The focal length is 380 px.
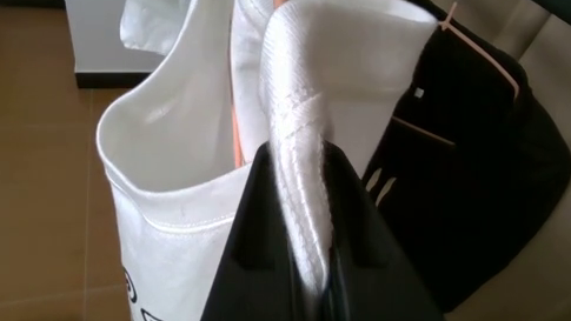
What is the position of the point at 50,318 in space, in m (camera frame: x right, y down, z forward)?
(-0.672, 0.451, 1.037)

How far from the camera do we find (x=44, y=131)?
4.797 feet

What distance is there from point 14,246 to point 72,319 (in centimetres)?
31.4

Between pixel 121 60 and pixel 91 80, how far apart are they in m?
0.17

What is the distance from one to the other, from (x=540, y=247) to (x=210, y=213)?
24.75 inches

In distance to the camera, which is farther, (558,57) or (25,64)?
(25,64)

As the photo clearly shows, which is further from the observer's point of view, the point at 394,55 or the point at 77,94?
the point at 77,94

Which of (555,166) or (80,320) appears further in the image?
(80,320)

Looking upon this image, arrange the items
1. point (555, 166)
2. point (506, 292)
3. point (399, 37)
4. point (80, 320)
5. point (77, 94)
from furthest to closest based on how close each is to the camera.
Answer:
point (77, 94), point (80, 320), point (506, 292), point (555, 166), point (399, 37)

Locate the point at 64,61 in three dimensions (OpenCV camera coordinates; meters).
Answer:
(-1.055, -0.472, 1.759)

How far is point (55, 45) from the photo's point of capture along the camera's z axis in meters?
1.83

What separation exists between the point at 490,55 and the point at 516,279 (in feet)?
1.37

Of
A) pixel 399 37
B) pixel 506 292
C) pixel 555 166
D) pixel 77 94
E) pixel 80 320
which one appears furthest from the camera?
pixel 77 94

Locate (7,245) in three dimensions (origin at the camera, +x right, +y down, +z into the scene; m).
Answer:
(-0.871, 0.266, 1.137)

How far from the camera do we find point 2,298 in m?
1.03

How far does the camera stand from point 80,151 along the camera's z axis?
1.45 meters

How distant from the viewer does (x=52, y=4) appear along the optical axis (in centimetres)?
197.4

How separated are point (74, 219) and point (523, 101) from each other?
131.2cm

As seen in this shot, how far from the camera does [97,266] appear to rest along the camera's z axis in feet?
3.87

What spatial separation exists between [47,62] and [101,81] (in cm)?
30.1

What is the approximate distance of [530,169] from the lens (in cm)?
48.5

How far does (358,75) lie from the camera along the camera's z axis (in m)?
0.15

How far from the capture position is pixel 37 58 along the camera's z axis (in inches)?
68.04
